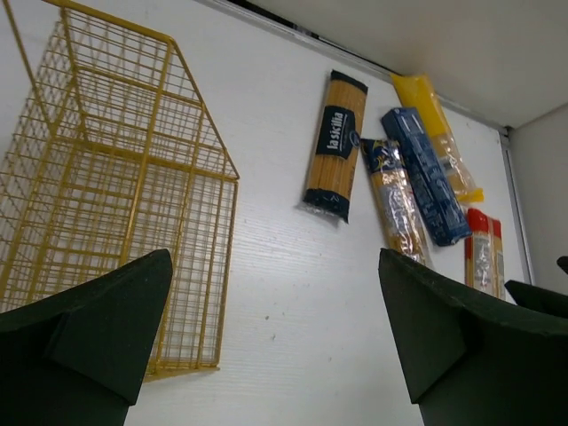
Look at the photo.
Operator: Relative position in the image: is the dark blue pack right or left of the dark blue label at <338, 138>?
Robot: right
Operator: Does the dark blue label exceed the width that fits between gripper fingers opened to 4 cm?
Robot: yes
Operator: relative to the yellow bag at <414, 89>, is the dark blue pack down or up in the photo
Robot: down
